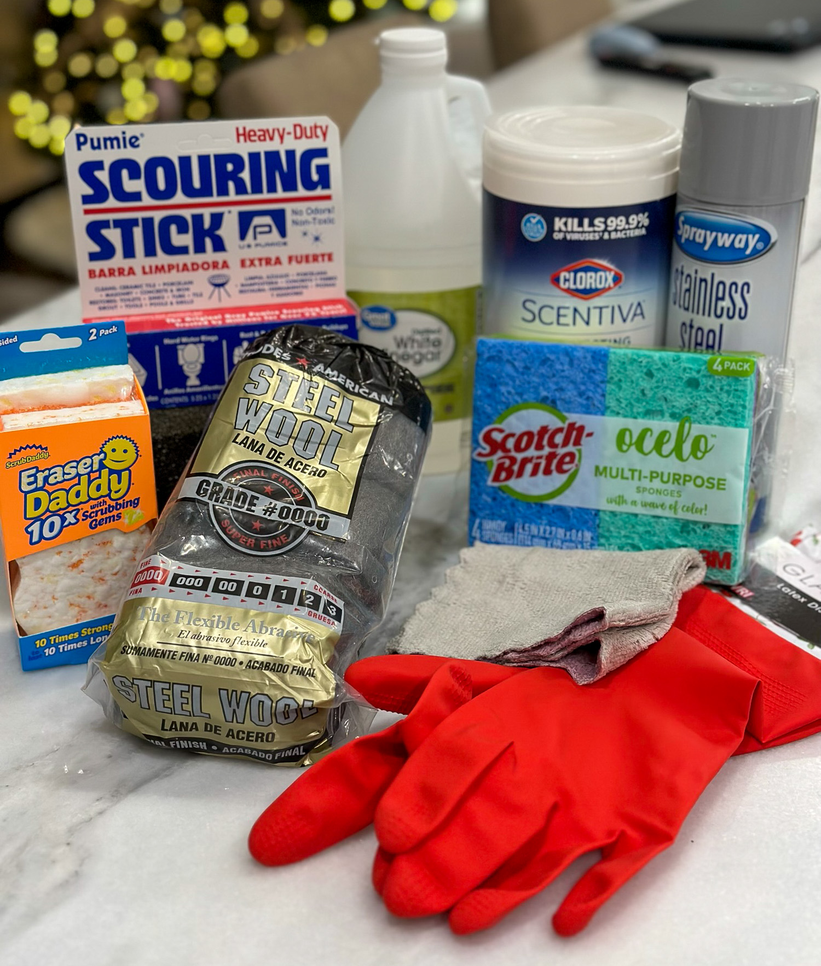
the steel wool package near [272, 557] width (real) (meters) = 0.11
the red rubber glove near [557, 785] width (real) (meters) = 0.10
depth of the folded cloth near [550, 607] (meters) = 0.80
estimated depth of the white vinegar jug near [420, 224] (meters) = 0.89
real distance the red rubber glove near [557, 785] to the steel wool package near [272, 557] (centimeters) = 17
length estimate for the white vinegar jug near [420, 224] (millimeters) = 237
